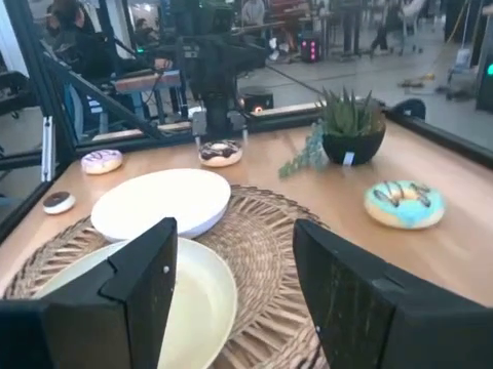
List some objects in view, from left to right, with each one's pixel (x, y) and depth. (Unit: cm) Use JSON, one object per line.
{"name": "small brown white donut", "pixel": [57, 203], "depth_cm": 54.8}
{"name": "purple frosted donut", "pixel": [96, 162], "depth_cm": 68.0}
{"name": "white bowl", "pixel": [197, 200], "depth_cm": 48.9}
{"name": "cream oval plate", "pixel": [203, 305], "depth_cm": 30.2}
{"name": "small brown white donut", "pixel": [228, 152], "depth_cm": 62.2}
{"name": "round woven placemat", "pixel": [273, 327], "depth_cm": 28.3}
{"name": "green succulent plant", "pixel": [344, 115], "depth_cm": 50.7}
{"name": "black plant pot", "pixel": [364, 148], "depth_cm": 51.4}
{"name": "blue frosted donut", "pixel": [399, 204], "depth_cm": 38.0}

